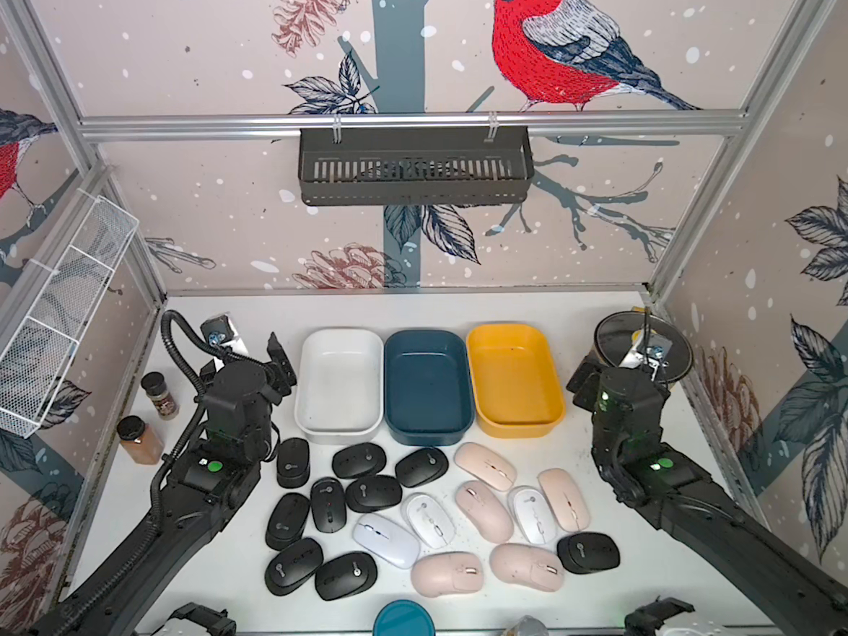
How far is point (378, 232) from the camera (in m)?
1.164
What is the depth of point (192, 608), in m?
0.680
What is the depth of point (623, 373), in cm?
63.5
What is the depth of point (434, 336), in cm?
106.6
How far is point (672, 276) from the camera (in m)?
1.213
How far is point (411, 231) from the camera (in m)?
1.168
